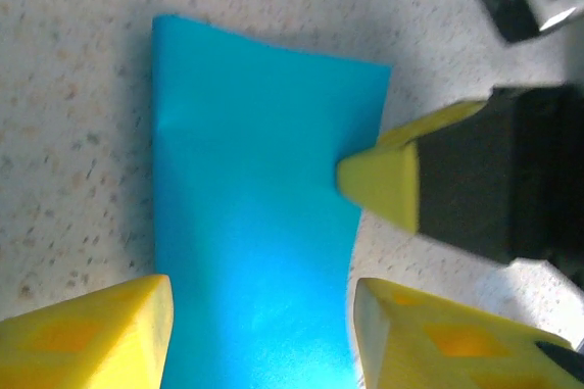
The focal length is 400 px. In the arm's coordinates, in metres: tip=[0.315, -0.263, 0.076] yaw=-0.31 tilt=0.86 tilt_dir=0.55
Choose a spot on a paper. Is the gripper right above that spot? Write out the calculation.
Paper: at (255, 119)
Where the gripper would land: (162, 268)
Gap right in the image ≈ 0.035 m
Gap up in the image ≈ 0.057 m
Image right, in the arm's axes = (cos(yaw), sin(yaw)) = (cos(-0.31), sin(-0.31)) = (0.952, -0.305)
Image up, in the arm's axes = (-sin(yaw), cos(yaw)) = (0.305, 0.952)
Move = gap right * image right + gap up * image up = 0.035 * (0.952, -0.305) + 0.057 * (0.305, 0.952) = (0.051, 0.044) m
Goal = tip + move = (0.315, -0.263) + (0.051, 0.044) = (0.366, -0.219) m
Length of the move = sqrt(0.051^2 + 0.044^2) = 0.067 m
Lined up (within 0.02 m)? 0.067 >= 0.02, so no
